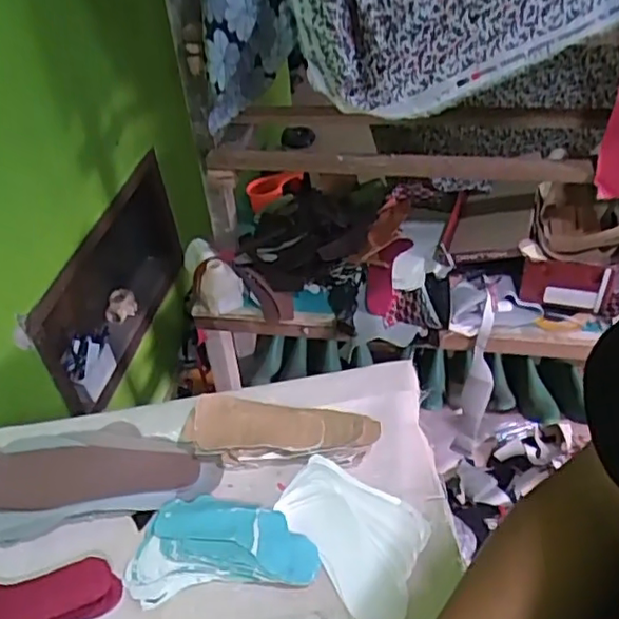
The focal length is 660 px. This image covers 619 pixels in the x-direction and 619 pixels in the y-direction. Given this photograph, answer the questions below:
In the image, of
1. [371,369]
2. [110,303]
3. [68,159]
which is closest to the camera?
[371,369]

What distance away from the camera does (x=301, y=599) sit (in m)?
0.714

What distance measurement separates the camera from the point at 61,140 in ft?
4.368

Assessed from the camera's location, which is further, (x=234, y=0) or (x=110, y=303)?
(x=110, y=303)

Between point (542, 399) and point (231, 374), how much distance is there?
0.667 m

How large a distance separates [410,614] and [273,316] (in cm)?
60.1

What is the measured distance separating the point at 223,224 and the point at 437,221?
1.374 ft

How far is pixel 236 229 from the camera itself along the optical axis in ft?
4.335

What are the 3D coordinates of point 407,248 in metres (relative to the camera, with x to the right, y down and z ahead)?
(0.174, -0.108, 1.177)

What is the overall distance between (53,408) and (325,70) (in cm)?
83.9

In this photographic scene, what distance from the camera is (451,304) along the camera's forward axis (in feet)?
3.656

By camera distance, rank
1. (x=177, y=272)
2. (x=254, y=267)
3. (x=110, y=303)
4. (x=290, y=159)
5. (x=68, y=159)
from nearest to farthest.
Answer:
1. (x=290, y=159)
2. (x=254, y=267)
3. (x=68, y=159)
4. (x=110, y=303)
5. (x=177, y=272)

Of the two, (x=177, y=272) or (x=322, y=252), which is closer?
(x=322, y=252)

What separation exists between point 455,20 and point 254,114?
42.8 centimetres

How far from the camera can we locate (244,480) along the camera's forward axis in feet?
2.701

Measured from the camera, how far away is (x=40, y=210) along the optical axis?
131.1cm

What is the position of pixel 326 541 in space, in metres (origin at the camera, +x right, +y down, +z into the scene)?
(0.019, 0.262, 0.747)

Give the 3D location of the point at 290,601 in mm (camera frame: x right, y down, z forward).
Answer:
(-21, 316, 714)

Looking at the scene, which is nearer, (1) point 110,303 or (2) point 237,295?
(2) point 237,295

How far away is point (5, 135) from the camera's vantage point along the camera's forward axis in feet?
3.852

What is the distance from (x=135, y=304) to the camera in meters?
1.716

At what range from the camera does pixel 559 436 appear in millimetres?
1615

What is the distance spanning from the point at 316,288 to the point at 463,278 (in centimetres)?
25.9
